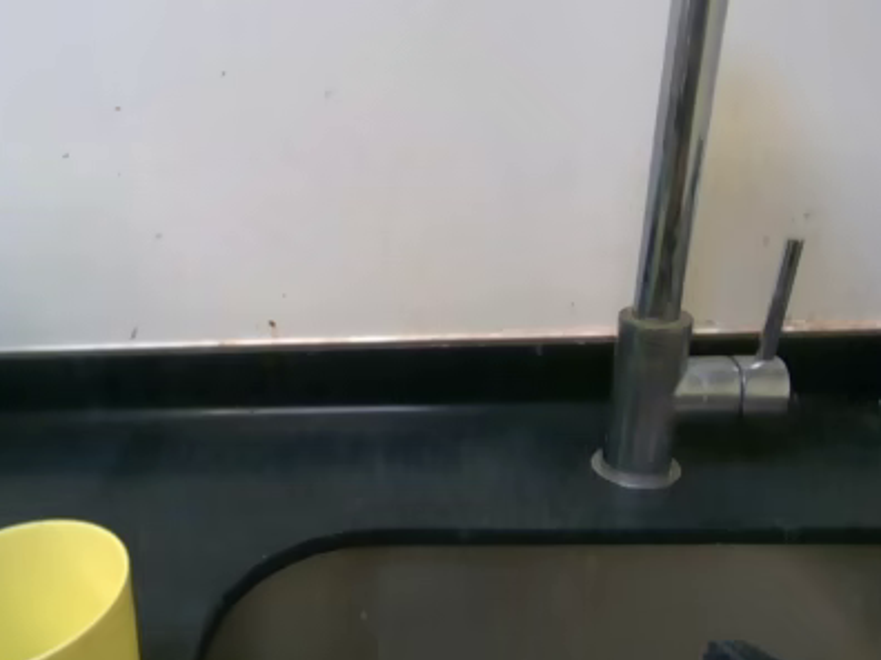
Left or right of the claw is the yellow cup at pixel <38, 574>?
Left
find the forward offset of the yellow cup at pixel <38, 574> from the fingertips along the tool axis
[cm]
11 cm
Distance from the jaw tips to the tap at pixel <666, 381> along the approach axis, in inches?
10 in
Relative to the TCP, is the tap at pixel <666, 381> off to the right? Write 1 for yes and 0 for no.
1
